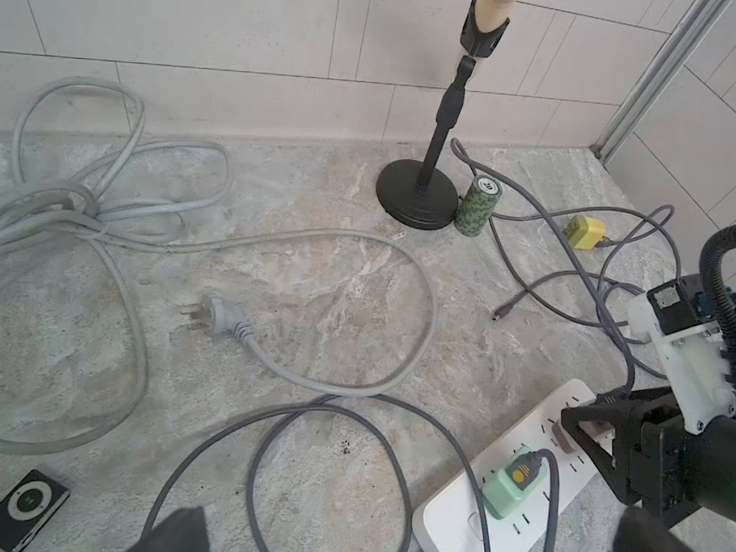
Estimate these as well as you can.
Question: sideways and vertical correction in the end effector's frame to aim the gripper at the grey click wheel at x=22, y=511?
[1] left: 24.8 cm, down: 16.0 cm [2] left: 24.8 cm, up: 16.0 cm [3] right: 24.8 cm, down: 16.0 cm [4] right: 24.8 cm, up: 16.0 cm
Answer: [1]

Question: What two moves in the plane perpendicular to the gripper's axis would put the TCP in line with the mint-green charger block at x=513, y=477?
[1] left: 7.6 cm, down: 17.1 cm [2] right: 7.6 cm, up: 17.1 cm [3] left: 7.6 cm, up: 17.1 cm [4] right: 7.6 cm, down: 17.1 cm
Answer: [4]

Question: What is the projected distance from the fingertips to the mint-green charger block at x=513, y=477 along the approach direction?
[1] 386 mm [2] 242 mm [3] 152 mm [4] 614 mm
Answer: [3]

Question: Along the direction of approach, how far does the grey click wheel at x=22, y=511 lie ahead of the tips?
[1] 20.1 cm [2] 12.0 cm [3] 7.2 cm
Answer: [2]

